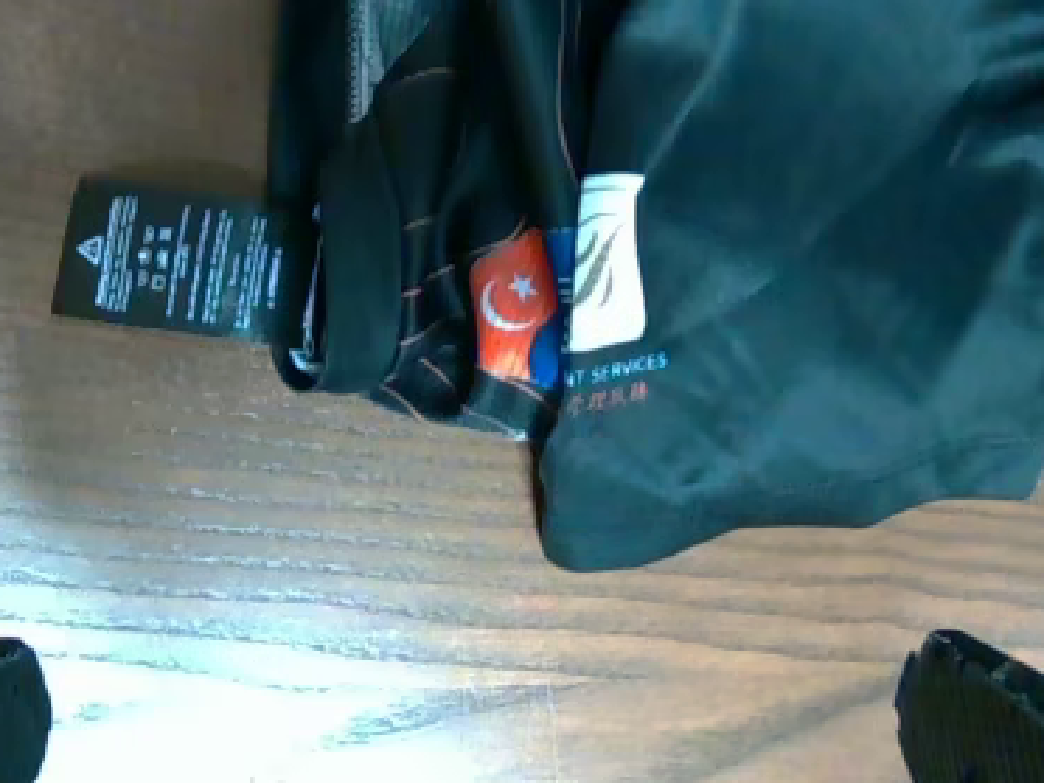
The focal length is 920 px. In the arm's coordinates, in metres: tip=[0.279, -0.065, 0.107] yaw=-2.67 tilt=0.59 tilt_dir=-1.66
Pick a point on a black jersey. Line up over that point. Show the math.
Black jersey: pixel (815, 178)
Going straight down, the gripper lands at: (293, 523)
Offset right in the image: about 0.122 m
Offset up in the image: about 0.084 m
Image right, in the arm's axes = (cos(yaw), sin(yaw)) = (cos(-2.67), sin(-2.67)) = (-0.891, -0.454)
Image up, in the arm's axes = (-sin(yaw), cos(yaw)) = (0.454, -0.891)
Move = offset right * image right + offset up * image up = 0.122 * (-0.891, -0.454) + 0.084 * (0.454, -0.891) = (-0.071, -0.130) m
Target = tip + move = (0.279, -0.065) + (-0.071, -0.130) = (0.208, -0.195) m
Distance to move = sqrt((-0.071)^2 + (-0.130)^2) = 0.148 m
Already lined up (within 0.02 m)? 0.148 >= 0.02, so no
